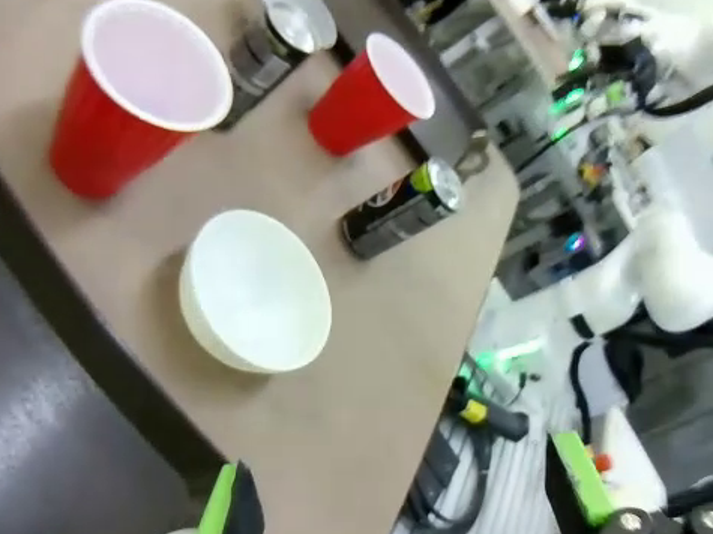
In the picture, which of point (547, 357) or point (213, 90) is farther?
point (547, 357)

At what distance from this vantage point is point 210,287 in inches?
12.82

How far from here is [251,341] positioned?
33.2 centimetres

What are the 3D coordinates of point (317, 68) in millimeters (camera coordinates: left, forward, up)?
(43, 569, 218)

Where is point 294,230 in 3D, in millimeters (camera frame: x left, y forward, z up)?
(52, 452, 31)

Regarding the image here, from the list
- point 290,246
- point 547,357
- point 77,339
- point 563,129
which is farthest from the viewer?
point 563,129

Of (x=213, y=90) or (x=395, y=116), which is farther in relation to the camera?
(x=395, y=116)

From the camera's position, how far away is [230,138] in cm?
43.7

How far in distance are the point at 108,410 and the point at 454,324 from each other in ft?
1.251

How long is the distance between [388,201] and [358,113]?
8.7cm

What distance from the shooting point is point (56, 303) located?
0.278 m

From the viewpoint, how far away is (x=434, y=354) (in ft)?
1.736

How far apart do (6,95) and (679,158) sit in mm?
2088

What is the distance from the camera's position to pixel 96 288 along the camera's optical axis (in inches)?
12.00

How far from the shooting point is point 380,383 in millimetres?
457

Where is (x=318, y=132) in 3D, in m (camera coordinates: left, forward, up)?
(0.036, 0.511, 0.129)

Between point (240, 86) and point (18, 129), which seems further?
point (240, 86)

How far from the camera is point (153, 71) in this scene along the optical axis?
285 mm

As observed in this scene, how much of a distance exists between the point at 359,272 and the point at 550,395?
0.650 m

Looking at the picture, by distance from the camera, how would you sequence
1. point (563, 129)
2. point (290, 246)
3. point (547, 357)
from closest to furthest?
point (290, 246)
point (547, 357)
point (563, 129)

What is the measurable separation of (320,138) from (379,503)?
0.334 m

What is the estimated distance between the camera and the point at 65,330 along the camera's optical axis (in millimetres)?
280

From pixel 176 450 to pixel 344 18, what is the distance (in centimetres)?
52.5
